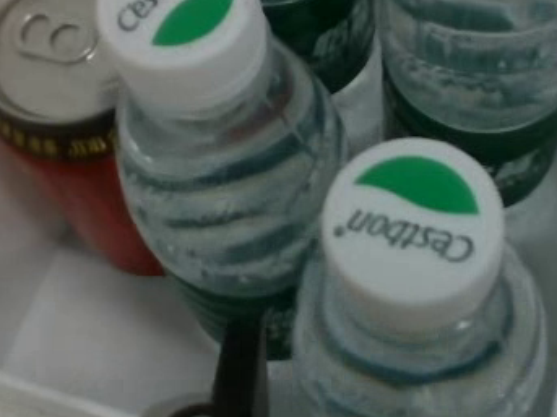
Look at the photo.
nearest to cam (the can at pixel (x=59, y=103)|pixel (x=49, y=317)) ... The can at pixel (x=59, y=103)
nearest to cam (pixel (x=249, y=399)|pixel (x=203, y=289)) ... Pixel (x=249, y=399)
nearest to cam (pixel (x=458, y=106)|pixel (x=457, y=244)) ... Pixel (x=457, y=244)
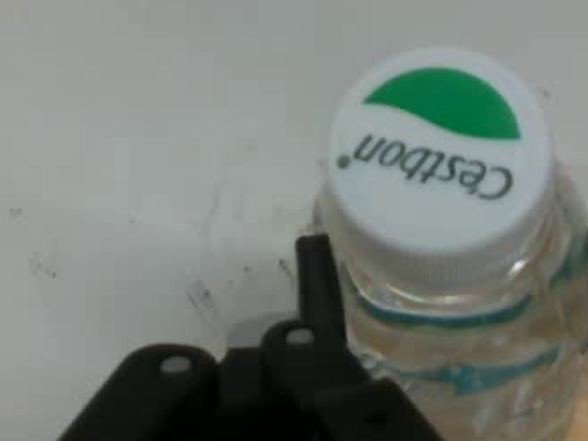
nearest to cam (the white-and-green cap at pixel (x=440, y=163)|pixel (x=56, y=143)) ... The white-and-green cap at pixel (x=440, y=163)
nearest to cam (pixel (x=29, y=318)|pixel (x=403, y=438)) ... Pixel (x=403, y=438)
nearest to cam (pixel (x=542, y=331)|pixel (x=63, y=261)) ... Pixel (x=542, y=331)
